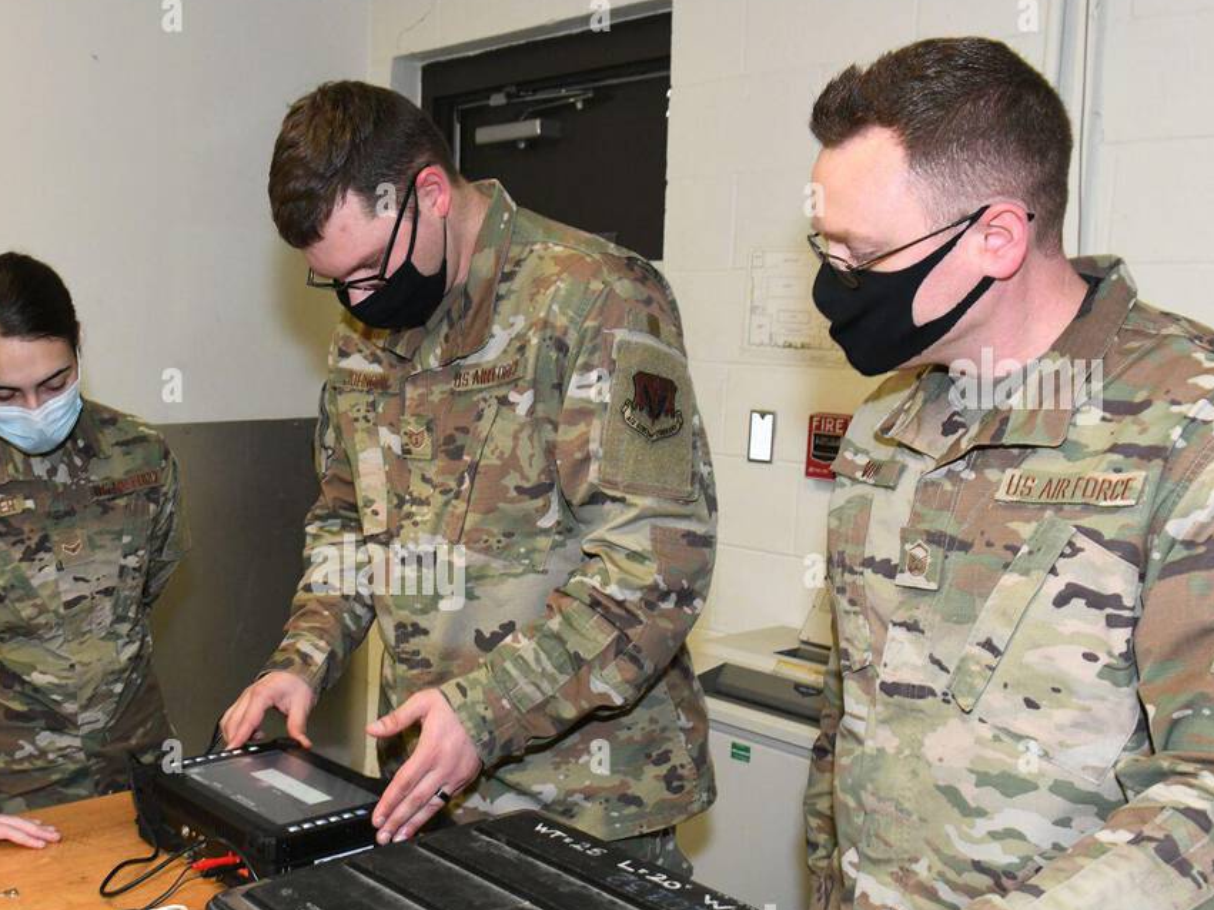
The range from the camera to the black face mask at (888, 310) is 1.41 metres.
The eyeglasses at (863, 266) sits 1.42 metres from the camera.
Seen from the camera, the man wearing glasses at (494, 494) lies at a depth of 1.76 metres.
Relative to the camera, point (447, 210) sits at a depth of 1.77 metres.
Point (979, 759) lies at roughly 1.38 metres from the camera.
